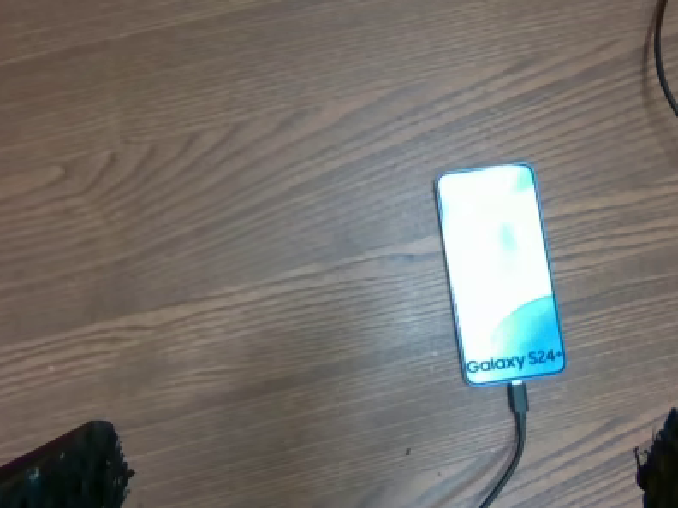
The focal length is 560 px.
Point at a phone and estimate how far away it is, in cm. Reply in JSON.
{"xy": [490, 206], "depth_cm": 41.3}
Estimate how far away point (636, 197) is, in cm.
43.0
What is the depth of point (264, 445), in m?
0.391
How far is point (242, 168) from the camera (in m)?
0.415
